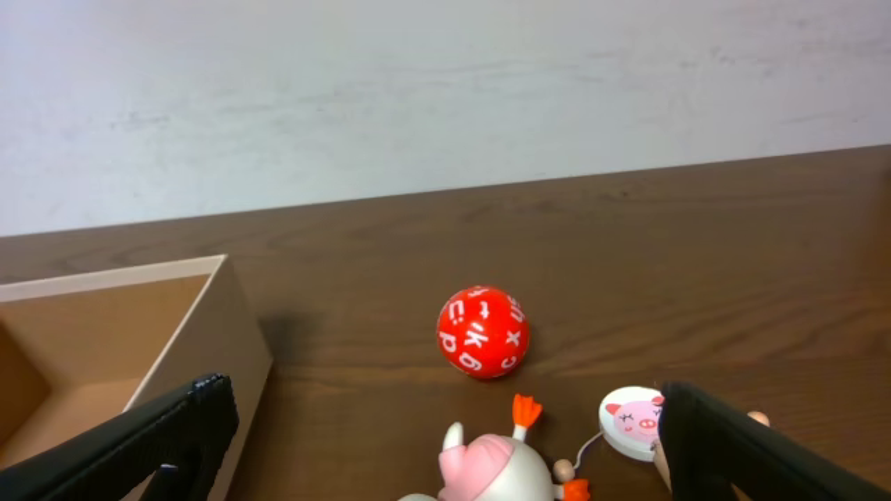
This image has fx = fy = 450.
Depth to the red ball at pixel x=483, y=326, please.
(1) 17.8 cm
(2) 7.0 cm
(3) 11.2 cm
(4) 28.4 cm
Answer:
4
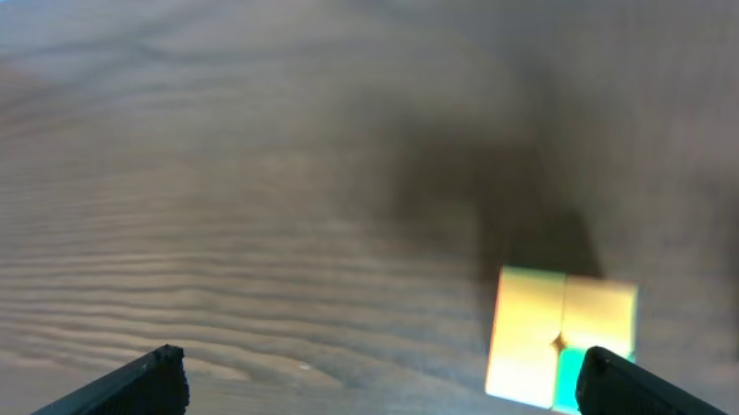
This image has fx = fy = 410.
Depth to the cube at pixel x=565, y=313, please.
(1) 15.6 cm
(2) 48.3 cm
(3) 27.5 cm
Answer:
1
